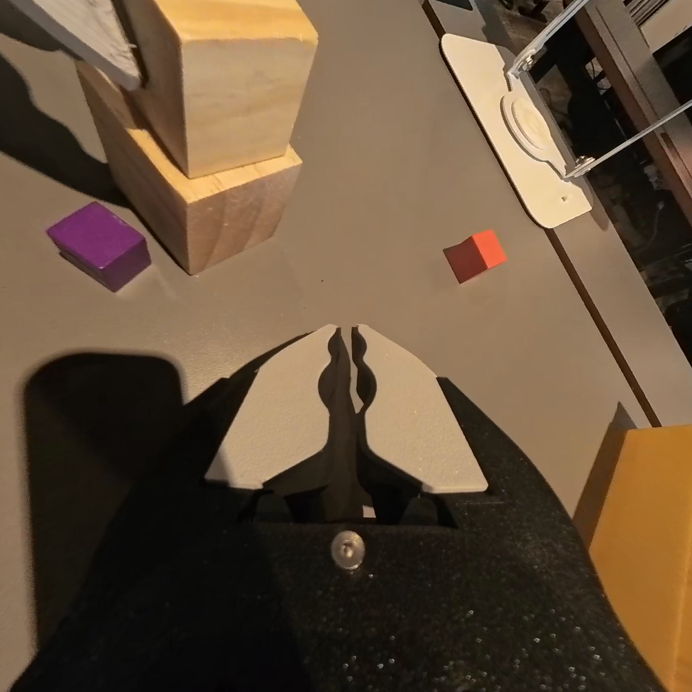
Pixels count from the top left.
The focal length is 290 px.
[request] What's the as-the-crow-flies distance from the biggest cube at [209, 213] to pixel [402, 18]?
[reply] About 32.9 cm.
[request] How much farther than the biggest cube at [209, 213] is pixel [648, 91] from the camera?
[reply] About 103.1 cm.
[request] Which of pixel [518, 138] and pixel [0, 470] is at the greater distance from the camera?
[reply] Pixel [518, 138].
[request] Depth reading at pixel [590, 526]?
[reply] About 21.4 cm.
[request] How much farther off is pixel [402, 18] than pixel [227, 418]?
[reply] About 19.8 cm.
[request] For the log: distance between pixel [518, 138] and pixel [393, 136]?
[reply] About 17.4 cm.
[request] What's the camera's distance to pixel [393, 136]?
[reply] About 22.6 cm.
